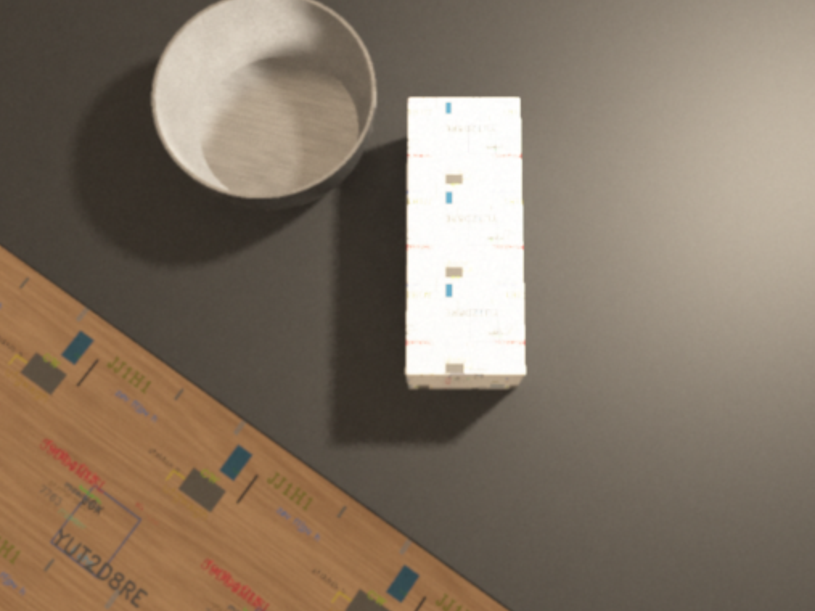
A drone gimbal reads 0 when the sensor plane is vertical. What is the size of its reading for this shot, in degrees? 77 degrees
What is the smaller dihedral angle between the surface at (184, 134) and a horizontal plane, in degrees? 72 degrees
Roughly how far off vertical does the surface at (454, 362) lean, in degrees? 90 degrees
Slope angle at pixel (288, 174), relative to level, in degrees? 0 degrees
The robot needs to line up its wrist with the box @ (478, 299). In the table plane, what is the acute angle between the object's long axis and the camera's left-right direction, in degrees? 90 degrees
